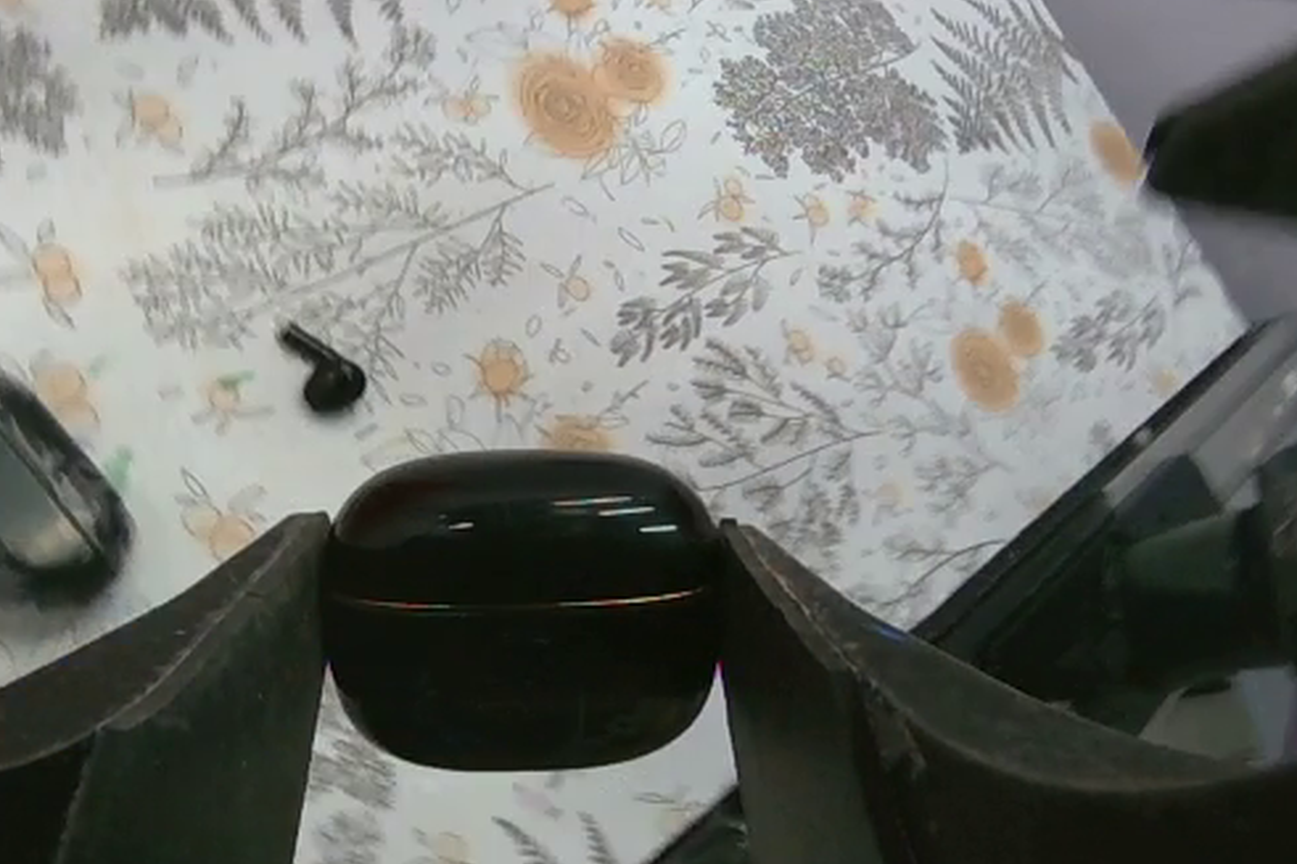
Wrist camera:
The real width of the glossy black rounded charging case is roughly 5.1 cm.
